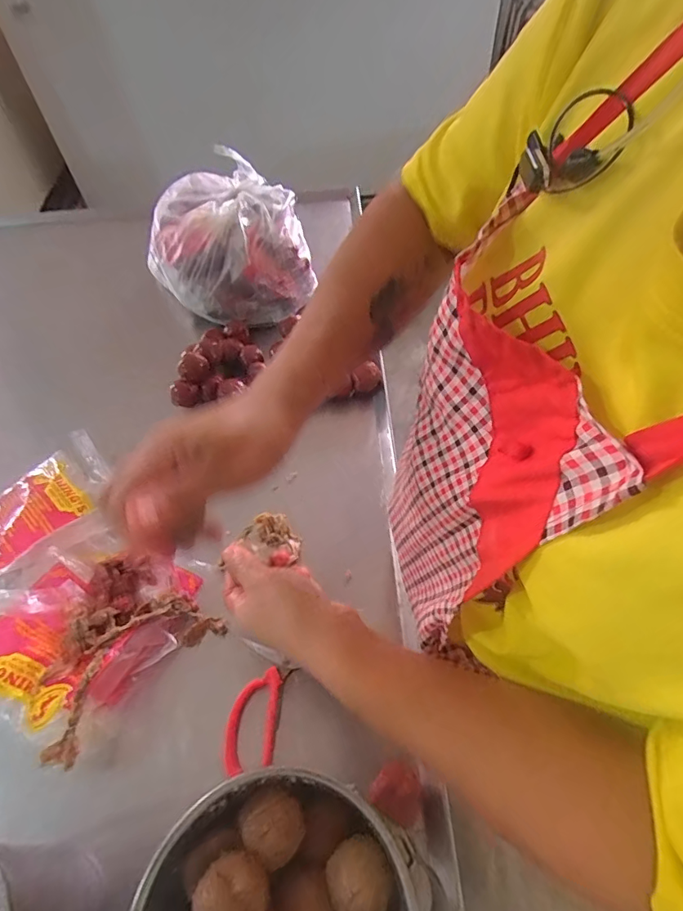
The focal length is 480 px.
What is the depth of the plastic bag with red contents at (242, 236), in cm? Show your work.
Edges: (222, 145), (222, 325)
Real size ≈ 25.0 cm
Apparent size = 325 - 145 = 180 px
Depth = focal length · real size / apparent size = 480 · 25.0 / 180 = 66.7 cm
